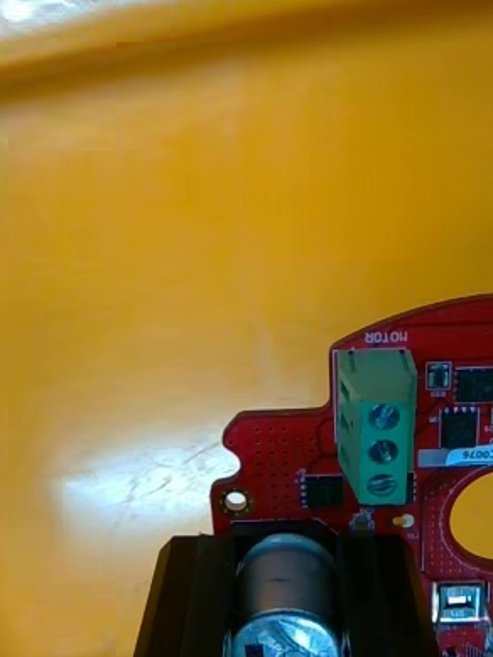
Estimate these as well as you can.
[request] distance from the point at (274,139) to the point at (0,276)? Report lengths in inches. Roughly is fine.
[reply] Roughly 4 inches.
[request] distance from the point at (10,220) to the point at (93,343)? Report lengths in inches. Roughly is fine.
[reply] Roughly 2 inches.
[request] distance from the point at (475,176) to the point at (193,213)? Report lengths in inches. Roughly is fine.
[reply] Roughly 3 inches.
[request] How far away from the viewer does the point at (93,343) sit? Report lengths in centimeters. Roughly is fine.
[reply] Roughly 22 centimeters.
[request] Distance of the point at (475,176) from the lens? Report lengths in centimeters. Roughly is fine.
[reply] Roughly 19 centimeters.
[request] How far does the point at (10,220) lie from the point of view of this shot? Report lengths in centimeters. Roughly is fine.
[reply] Roughly 20 centimeters.
